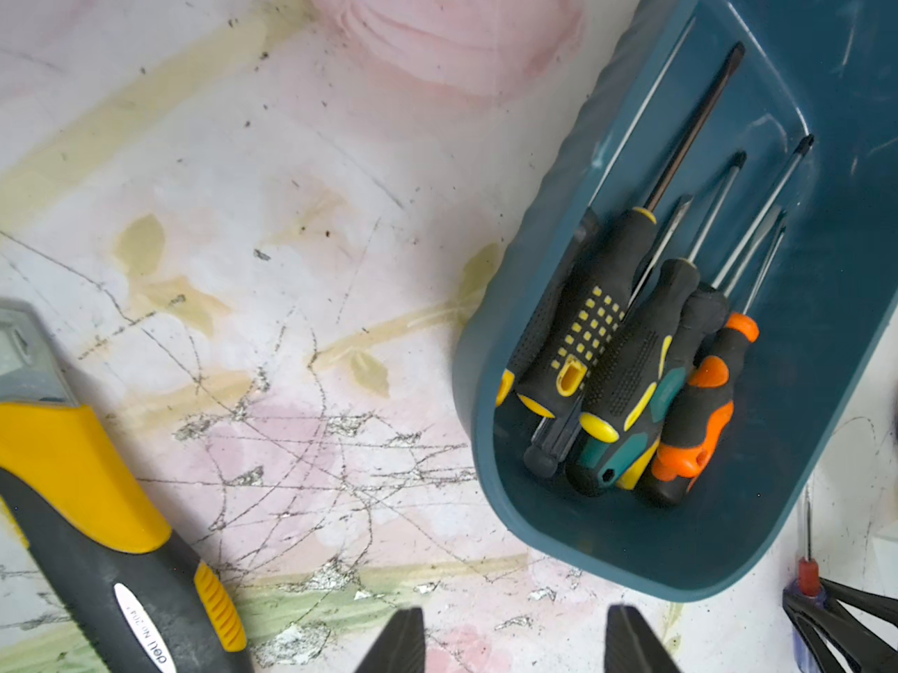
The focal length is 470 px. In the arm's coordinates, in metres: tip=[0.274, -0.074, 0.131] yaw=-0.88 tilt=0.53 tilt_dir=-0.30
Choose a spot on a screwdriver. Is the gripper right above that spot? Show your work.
Screwdriver: at (595, 298)
Going straight down, the gripper lands at: (395, 449)
Error right in the picture ≈ 0.078 m
Error up in the picture ≈ 0.058 m
Picture right, in the arm's axes = (cos(yaw), sin(yaw)) = (cos(-0.88), sin(-0.88)) = (0.637, -0.771)
Picture up, in the arm's axes = (-sin(yaw), cos(yaw)) = (0.771, 0.637)
Move = error right × picture right + error up × picture up = 0.078 × (0.637, -0.771) + 0.058 × (0.771, 0.637) = (0.094, -0.023) m
Goal = tip + move = (0.274, -0.074) + (0.094, -0.023) = (0.368, -0.097) m
Distance to move = √(0.094² + (-0.023)²) = 0.097 m
Lined up (within 0.02 m)? 0.097 ≥ 0.02, so no
